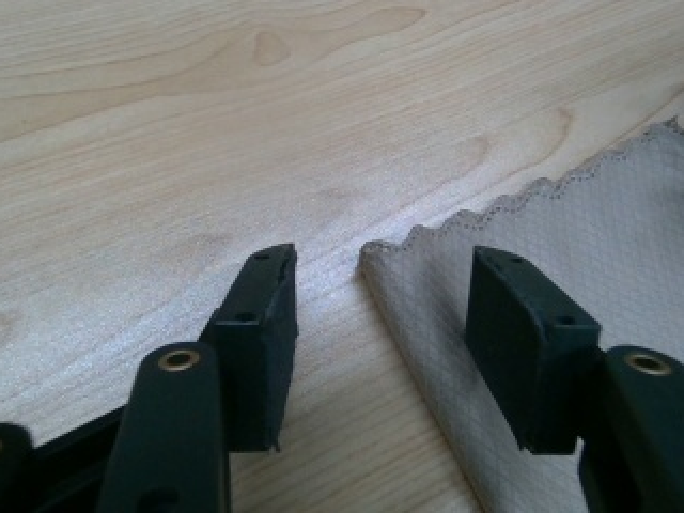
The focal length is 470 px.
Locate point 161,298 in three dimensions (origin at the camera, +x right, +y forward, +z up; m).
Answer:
(-0.043, 0.110, -0.010)

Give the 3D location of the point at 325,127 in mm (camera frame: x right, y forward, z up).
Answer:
(-5, 137, 38)

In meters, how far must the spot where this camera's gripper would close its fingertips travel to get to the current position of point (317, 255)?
0.018

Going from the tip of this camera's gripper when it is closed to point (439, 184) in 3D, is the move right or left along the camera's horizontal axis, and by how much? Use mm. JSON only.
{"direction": "right", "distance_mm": 19}

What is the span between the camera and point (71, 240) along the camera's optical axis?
0.113m

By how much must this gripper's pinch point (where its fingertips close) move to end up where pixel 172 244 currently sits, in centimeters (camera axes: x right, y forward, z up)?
(-5.1, 0.2, 1.1)

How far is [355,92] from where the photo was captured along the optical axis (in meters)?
0.144

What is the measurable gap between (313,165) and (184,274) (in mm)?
46

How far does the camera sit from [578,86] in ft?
0.517

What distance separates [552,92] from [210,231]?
12.0 cm

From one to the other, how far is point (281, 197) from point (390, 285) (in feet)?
0.124

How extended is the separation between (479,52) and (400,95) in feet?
0.121

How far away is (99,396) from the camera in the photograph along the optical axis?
99mm

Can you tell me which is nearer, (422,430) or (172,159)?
(422,430)

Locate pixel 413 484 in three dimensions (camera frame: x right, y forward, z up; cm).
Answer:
(1.5, 9.9, -4.9)

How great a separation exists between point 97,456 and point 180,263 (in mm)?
57

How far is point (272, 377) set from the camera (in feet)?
0.249

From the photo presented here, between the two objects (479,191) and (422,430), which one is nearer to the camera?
(422,430)

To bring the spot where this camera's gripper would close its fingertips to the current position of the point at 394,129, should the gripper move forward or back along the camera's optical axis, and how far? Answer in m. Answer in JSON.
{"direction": "forward", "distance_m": 0.026}

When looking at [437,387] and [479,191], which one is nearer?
[437,387]

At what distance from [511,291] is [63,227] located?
0.105 meters

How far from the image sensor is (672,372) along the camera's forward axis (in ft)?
0.205

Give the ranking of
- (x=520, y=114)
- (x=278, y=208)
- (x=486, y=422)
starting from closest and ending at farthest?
(x=486, y=422) → (x=278, y=208) → (x=520, y=114)

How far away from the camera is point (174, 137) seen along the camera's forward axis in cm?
12.9

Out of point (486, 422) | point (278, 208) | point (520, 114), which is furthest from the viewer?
point (520, 114)

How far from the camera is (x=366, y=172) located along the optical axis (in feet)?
0.433

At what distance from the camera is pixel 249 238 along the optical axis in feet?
0.390
